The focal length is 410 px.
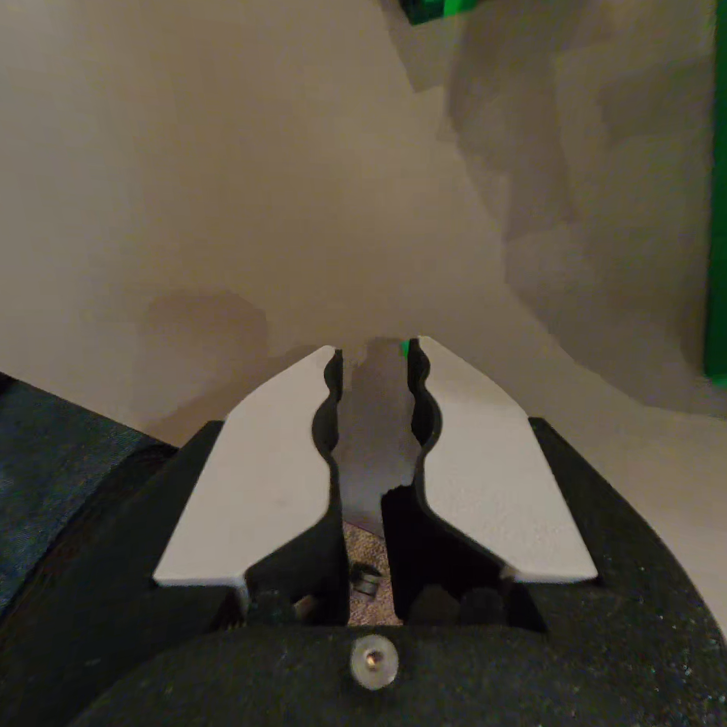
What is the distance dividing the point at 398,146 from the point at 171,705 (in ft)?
0.649

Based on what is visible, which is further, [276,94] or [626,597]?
[276,94]

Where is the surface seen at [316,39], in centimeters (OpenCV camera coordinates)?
(-2.2, -15.8, 20.8)

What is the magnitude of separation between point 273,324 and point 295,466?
0.095m

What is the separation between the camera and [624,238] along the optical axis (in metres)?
0.162

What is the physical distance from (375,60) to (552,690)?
240 mm

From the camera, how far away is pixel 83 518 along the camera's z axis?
16.4 centimetres

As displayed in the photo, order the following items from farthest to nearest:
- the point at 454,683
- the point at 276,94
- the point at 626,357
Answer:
1. the point at 276,94
2. the point at 626,357
3. the point at 454,683

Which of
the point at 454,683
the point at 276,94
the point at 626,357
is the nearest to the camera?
the point at 454,683

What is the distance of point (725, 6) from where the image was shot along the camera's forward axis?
0.588ft

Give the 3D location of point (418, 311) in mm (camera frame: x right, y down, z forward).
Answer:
(22, -20, 162)

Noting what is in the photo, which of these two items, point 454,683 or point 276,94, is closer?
point 454,683

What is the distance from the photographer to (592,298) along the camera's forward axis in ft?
0.512

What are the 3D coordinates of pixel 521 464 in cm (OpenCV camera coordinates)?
(3.2, 2.0, 8.0)

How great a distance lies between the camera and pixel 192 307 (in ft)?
0.567

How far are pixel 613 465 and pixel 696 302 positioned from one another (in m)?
0.072

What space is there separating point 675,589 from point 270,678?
5.8 centimetres

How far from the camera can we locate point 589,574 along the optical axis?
2.38 inches

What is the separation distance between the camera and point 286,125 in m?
0.195

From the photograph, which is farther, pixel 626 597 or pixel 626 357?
pixel 626 357

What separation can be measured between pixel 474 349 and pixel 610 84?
0.460 ft

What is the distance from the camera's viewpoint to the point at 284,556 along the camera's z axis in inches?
2.59

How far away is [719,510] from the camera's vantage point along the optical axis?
13.0 cm
